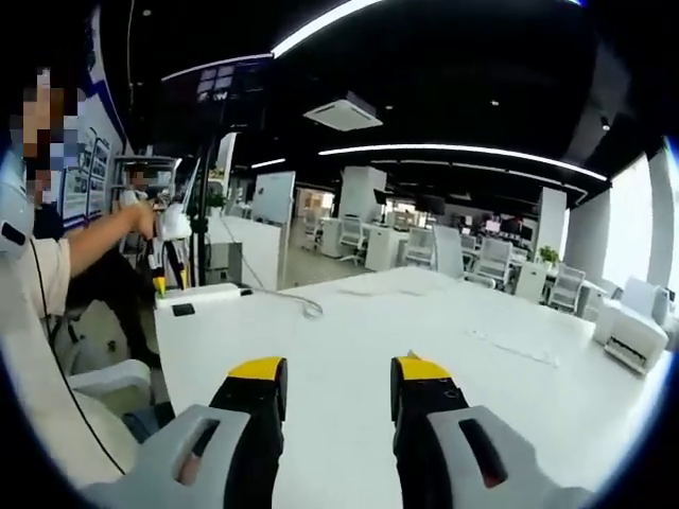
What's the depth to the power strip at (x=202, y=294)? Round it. 18in
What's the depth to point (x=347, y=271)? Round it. 143in
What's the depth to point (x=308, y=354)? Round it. 14in
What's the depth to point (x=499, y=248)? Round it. 96in
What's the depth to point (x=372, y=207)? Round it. 189in
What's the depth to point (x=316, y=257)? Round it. 172in
